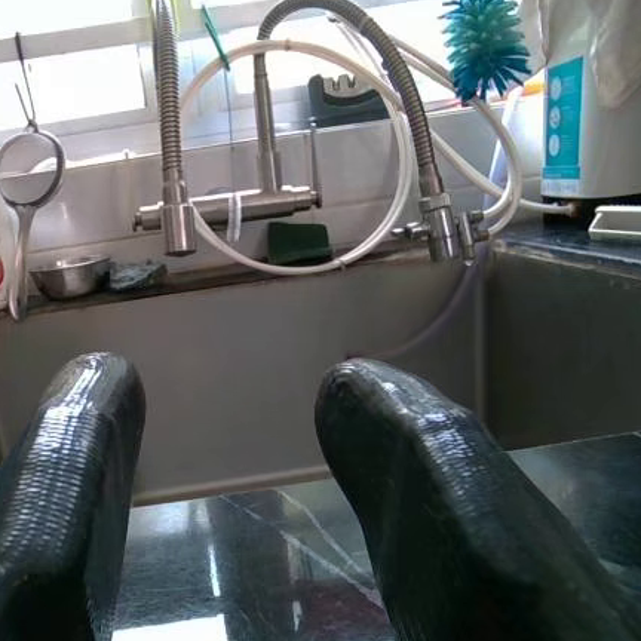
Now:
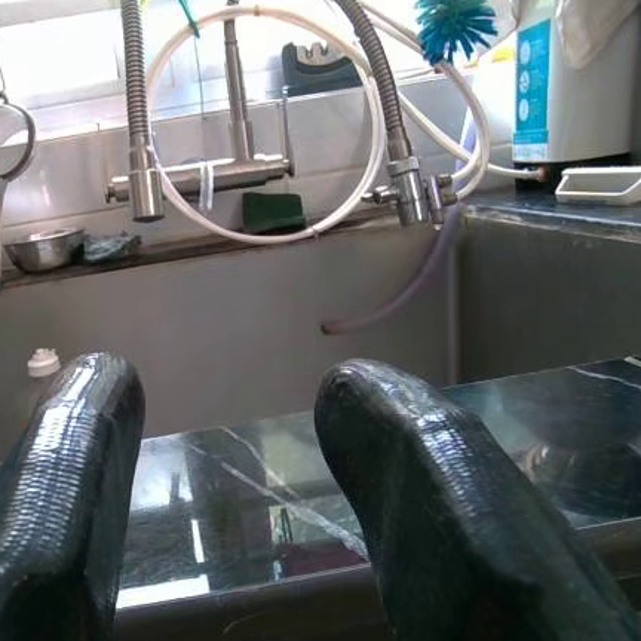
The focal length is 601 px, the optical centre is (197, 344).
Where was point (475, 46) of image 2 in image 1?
[508, 84]
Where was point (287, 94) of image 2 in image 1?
[315, 125]
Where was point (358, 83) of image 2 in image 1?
[385, 116]
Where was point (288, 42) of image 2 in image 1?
[316, 74]
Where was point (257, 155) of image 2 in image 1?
[284, 186]
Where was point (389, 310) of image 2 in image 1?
[415, 343]
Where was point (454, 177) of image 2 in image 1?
[486, 213]
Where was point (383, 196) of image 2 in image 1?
[415, 232]
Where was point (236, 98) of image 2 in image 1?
[265, 129]
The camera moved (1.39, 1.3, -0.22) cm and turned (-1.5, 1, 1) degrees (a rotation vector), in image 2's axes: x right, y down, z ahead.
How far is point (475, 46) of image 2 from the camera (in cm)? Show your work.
Match in image 1: (508, 84)
Lens distortion: small
Corrected for the turn = (508, 84) rotated by (1.5, -1, -1) degrees = (494, 62)
Parallax in x = 494 - 475 = 19 px
Pixels from centre = 494 - 197 = 297 px
Depth = (focal length * move right - pixels from centre * move ahead) / parallax = (601 * 1.39 - 297 * (-0.22)) / 19 = (835.39 - (-65.34)) / 19 = 900.73 / 19 = 47.4 cm
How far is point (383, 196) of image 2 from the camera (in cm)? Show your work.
Match in image 1: (415, 232)
Lens distortion: small
Corrected for the turn = (415, 232) rotated by (1.5, -1, -1) degrees = (402, 213)
Parallax in x = 402 - 383 = 19 px
Pixels from centre = 402 - 197 = 205 px
Depth = (focal length * move right - pixels from centre * move ahead) / parallax = (601 * 1.39 - 205 * (-0.22)) / 19 = (835.39 - (-45.1)) / 19 = 880.49 / 19 = 46.3 cm
